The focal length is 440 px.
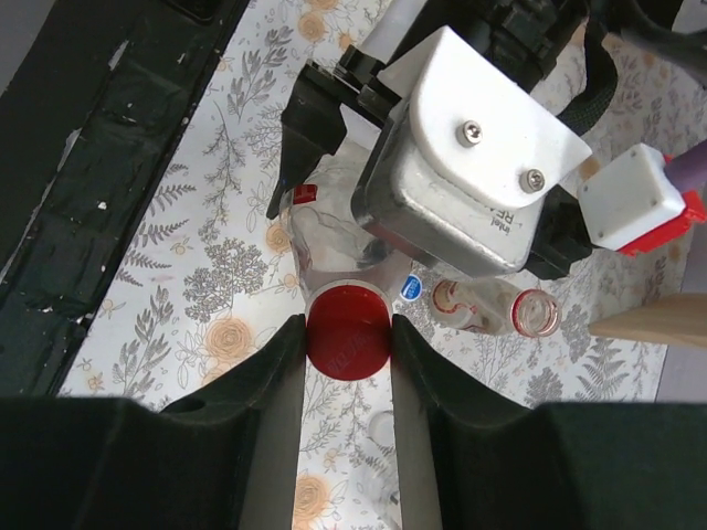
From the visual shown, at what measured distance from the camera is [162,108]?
380 mm

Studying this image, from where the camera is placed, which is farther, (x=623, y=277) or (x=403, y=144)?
(x=623, y=277)

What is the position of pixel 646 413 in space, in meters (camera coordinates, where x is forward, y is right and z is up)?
(0.034, 0.023, -0.011)

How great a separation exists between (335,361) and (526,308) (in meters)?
0.256

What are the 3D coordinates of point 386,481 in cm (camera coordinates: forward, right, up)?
(44.9, 3.3, -22.1)

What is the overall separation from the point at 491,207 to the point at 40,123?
385 mm

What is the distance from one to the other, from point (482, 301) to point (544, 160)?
1.010 feet

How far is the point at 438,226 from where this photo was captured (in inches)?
3.85

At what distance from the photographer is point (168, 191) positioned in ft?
1.239

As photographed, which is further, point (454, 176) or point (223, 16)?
point (223, 16)

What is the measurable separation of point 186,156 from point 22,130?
0.121m

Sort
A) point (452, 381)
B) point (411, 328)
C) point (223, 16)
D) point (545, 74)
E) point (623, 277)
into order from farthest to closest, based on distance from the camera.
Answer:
point (623, 277), point (223, 16), point (545, 74), point (411, 328), point (452, 381)

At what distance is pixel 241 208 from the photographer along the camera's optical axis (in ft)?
1.316

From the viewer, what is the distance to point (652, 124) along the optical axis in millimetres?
636

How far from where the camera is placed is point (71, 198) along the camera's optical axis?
0.351m

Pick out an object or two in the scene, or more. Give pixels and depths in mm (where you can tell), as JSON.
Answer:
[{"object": "blue cap", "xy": [410, 287]}, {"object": "labelled open bottle", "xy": [486, 307], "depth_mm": 397}]

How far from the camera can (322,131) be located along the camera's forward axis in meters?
0.145

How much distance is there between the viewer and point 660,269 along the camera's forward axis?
24.90 inches
